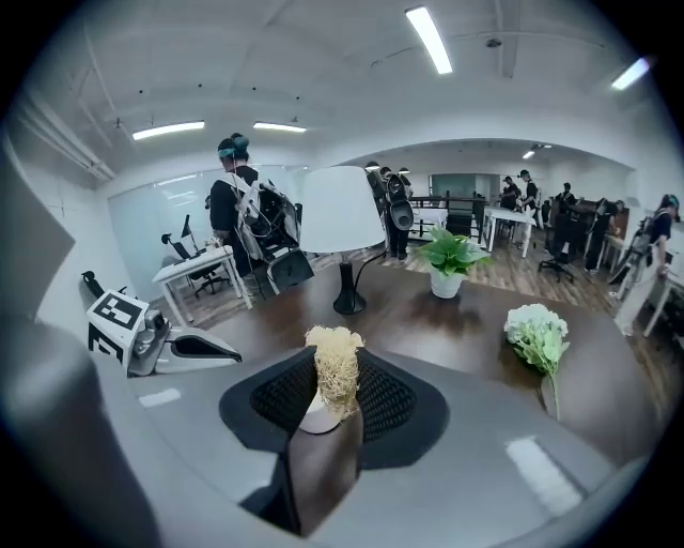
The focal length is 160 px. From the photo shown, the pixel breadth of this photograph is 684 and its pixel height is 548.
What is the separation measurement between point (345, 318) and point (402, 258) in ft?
7.93

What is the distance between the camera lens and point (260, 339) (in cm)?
37.7

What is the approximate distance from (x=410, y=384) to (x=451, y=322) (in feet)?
1.31

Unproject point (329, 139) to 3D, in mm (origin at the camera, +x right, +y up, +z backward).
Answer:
(-281, 3103, -3253)

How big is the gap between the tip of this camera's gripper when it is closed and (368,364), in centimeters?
2.9

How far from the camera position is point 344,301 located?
1.499 ft

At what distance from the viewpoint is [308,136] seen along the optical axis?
11.404 ft

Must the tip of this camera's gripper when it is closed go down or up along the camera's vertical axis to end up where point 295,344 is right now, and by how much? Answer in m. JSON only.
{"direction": "down", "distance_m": 0.128}

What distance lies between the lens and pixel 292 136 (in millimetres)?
3418

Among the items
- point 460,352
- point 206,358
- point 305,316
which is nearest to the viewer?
point 206,358

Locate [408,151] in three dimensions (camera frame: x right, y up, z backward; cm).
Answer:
(145.6, 254.4, -288.3)

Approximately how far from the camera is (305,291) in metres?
0.59

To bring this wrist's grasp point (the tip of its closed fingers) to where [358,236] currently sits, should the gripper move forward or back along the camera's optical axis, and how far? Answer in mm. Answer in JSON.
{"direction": "forward", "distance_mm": 207}

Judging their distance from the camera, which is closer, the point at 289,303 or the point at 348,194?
the point at 348,194

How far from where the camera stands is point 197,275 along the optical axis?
2.13 metres

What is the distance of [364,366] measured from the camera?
9.4cm

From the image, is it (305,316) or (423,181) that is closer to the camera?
(305,316)

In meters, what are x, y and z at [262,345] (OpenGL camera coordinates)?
(-0.199, -0.191, -0.360)

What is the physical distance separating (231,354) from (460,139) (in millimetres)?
3723

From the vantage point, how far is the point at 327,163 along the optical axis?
11.856 feet

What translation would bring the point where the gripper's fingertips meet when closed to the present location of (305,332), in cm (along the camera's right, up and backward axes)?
(-8.7, -11.0, -28.8)

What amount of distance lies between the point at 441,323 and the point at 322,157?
4472 millimetres

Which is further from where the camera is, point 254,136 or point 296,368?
point 254,136

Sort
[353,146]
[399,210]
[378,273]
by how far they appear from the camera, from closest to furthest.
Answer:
[378,273] → [399,210] → [353,146]

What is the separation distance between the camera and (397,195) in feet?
6.74

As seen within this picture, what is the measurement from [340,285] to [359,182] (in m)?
0.39

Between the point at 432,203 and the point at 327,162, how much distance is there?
8.781 ft
